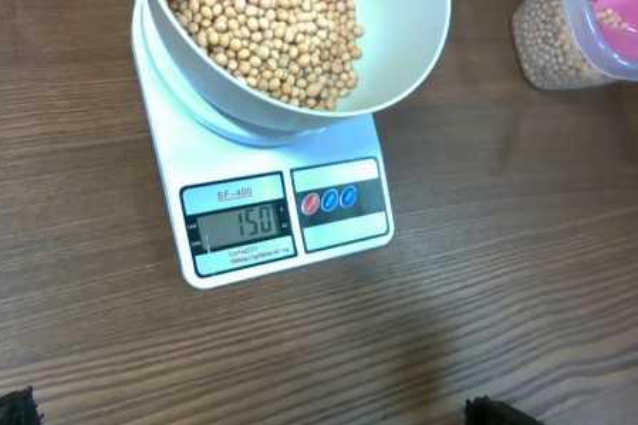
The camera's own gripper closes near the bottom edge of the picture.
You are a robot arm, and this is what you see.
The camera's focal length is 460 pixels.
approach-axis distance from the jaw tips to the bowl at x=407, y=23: 23.4 cm
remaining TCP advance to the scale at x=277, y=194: 21.0 cm
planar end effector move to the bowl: right by 8.4 cm; up by 7.7 cm
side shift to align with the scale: right by 0.8 cm
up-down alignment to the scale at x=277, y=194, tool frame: down by 2.1 cm
